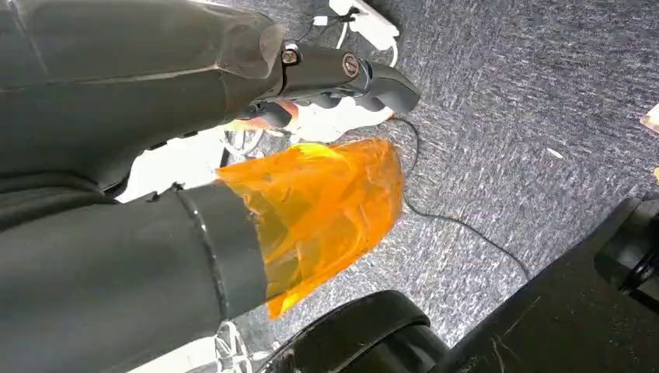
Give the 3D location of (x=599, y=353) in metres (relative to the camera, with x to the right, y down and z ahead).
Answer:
(0.080, 0.050, 0.100)

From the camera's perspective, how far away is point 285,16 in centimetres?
93.4

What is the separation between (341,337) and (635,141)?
510 mm

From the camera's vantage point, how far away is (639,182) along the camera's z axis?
1.386 ft

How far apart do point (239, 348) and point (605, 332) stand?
1.28 metres

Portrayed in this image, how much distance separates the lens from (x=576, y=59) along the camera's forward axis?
46.9 cm

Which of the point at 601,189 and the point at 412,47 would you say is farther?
the point at 412,47

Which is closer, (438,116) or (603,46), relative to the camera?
(603,46)

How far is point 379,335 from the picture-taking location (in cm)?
11.3

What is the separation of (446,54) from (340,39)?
294 mm

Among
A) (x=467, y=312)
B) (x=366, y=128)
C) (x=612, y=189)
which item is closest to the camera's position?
(x=612, y=189)

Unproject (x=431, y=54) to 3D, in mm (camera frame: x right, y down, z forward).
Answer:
(184, -256, 634)

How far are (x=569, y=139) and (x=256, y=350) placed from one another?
1.09 m

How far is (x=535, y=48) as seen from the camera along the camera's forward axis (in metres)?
0.51

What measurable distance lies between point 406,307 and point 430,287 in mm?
566

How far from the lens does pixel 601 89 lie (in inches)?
17.65

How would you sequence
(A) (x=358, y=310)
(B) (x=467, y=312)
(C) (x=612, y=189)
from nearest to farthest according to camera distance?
(A) (x=358, y=310) → (C) (x=612, y=189) → (B) (x=467, y=312)

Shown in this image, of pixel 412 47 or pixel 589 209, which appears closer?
pixel 589 209

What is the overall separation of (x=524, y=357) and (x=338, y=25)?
2.752ft

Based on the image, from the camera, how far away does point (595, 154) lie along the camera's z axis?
0.46 meters

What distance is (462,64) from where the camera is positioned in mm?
591

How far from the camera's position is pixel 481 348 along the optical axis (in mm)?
102

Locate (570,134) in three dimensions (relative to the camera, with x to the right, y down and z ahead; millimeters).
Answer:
(340, -77, 476)
